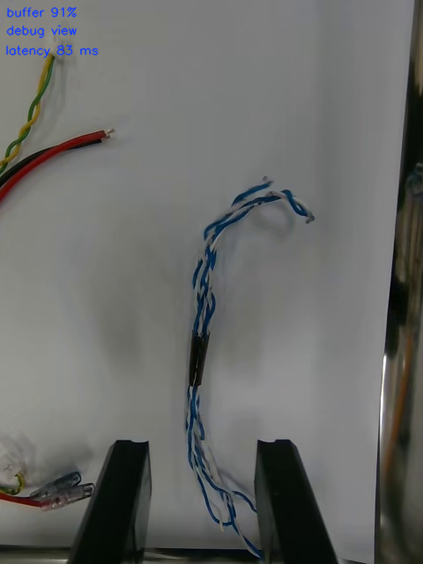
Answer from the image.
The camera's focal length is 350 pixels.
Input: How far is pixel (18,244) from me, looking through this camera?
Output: About 11.5 centimetres
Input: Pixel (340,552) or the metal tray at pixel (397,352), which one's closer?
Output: The metal tray at pixel (397,352)
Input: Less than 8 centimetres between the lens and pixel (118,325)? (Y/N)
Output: N
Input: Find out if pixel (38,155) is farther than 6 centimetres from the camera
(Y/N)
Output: Y
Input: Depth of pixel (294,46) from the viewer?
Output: About 9.4 centimetres
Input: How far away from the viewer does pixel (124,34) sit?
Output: About 9.5 centimetres
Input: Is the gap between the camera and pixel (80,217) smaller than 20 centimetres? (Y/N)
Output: Y
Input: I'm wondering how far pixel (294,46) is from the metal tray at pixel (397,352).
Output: About 10.1 centimetres
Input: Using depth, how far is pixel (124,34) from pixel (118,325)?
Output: About 8.8 centimetres
